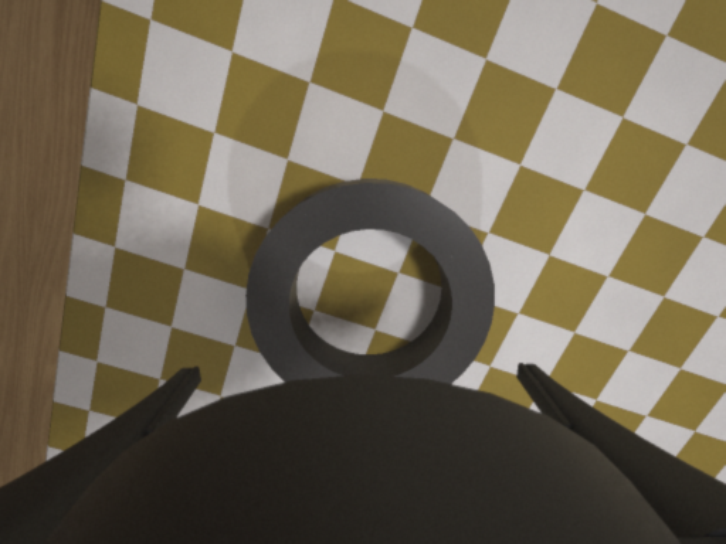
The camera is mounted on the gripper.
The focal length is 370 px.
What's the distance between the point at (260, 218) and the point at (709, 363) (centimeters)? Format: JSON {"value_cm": 26.2}
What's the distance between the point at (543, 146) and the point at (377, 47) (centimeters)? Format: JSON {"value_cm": 8.8}
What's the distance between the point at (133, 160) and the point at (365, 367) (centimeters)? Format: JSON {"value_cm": 15.0}
